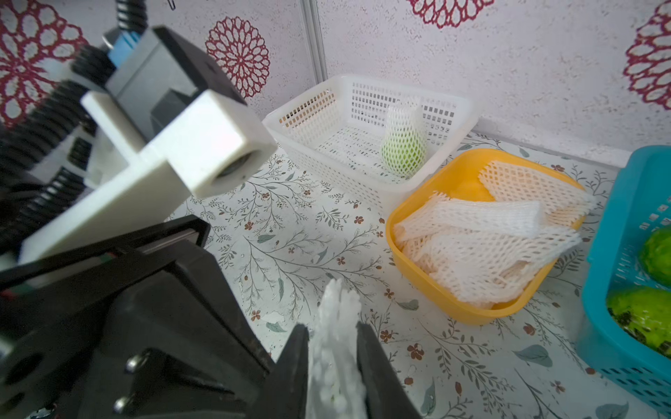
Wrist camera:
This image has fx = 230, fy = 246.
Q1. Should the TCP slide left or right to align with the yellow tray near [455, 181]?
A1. Relative to the end effector, the yellow tray near [455, 181] falls on the right.

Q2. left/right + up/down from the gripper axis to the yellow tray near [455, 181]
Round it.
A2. The alignment correction needed for the yellow tray near [455, 181] in the tool frame is 8 inches to the right and 2 inches down.

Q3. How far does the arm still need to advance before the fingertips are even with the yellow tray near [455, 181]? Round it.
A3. For the fingertips to be even with the yellow tray near [455, 181], the arm must advance 12 inches.

